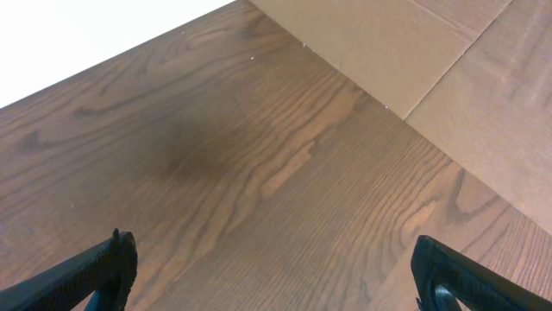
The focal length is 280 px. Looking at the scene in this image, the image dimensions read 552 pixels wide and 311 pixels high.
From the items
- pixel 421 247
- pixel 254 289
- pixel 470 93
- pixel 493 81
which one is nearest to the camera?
pixel 421 247

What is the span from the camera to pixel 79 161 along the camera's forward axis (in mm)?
373

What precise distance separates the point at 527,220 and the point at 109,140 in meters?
0.635

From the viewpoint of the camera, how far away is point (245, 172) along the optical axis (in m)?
0.398

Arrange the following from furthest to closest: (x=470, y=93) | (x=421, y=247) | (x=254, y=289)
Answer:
(x=470, y=93), (x=254, y=289), (x=421, y=247)

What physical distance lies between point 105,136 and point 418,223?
463 mm

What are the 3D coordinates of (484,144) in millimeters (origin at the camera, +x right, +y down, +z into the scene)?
(312, -14, 410)

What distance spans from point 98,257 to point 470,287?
97 millimetres

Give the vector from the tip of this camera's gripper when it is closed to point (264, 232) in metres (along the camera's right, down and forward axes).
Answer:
(-0.012, 0.066, 0.266)

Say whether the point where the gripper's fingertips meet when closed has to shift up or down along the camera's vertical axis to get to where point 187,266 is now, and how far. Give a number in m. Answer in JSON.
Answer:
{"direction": "down", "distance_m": 0.097}

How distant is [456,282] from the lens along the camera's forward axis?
2.86 inches

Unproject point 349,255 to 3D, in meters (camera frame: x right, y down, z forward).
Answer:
(0.099, 0.131, 0.363)

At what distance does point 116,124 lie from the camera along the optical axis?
0.406m

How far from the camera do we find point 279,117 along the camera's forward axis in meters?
0.453

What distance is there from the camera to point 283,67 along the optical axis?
0.508 metres

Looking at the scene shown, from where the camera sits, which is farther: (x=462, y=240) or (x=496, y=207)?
(x=496, y=207)

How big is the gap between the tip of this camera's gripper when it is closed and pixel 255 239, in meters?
0.271

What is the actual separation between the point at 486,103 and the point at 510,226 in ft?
0.640

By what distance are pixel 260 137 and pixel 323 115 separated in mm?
118

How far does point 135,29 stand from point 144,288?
1.311 feet

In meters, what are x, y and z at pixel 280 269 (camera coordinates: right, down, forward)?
(0.009, 0.141, 0.342)

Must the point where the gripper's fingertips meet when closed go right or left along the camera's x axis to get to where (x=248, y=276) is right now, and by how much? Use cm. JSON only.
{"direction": "left", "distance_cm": 2.9}

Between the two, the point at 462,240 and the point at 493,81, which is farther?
the point at 462,240

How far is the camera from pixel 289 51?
20.91 inches

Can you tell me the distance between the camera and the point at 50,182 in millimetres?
354

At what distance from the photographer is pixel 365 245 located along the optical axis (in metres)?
0.371
